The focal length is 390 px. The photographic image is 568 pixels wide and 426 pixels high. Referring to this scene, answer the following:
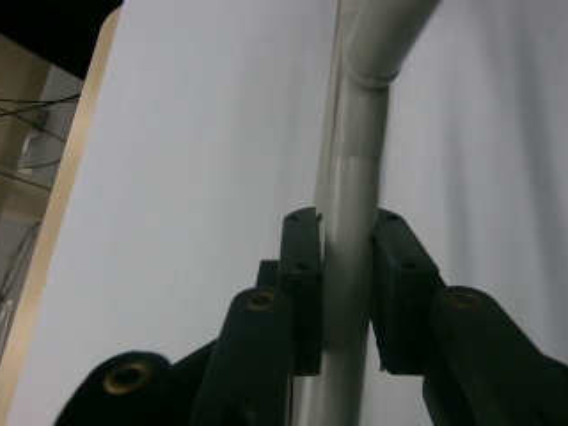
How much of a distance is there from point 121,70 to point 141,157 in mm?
146

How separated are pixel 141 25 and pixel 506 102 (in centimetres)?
41.7

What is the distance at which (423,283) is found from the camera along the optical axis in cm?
7.4

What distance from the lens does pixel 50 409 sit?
324mm

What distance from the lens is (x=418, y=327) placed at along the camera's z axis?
7.6cm

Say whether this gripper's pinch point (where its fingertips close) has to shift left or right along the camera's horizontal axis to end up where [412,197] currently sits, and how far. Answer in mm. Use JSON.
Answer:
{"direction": "right", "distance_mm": 50}

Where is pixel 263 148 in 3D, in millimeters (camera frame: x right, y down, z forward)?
(-14, -46, 273)

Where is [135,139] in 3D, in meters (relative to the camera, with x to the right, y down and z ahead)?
(-0.141, -0.071, 0.379)

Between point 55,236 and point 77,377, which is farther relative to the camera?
point 55,236

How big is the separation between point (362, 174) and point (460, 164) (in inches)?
4.76

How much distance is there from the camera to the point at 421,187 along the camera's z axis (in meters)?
0.196

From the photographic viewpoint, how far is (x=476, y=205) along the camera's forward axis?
17.7cm

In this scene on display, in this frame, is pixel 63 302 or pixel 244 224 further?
pixel 63 302

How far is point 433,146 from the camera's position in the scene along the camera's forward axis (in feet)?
0.651

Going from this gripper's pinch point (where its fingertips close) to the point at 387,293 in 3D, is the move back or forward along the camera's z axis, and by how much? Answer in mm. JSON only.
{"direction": "back", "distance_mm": 34}

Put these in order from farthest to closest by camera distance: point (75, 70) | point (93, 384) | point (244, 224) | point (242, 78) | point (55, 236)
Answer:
point (75, 70) > point (55, 236) > point (242, 78) > point (244, 224) > point (93, 384)

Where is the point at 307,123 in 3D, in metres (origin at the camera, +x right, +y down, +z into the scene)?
(0.016, -0.060, 0.255)

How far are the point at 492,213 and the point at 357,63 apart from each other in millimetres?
124

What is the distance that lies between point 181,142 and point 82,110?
0.863 ft

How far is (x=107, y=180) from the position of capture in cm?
38.7

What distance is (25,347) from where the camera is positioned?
408 mm

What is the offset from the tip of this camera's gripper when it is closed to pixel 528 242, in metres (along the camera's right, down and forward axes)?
(0.089, 0.005, 0.047)

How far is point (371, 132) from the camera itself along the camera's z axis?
0.089 m

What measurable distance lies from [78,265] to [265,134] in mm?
224

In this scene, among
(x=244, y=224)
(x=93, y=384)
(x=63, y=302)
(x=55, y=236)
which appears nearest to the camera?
(x=93, y=384)

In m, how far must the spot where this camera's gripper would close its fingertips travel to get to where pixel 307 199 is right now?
0.124

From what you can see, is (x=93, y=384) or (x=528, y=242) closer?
(x=93, y=384)
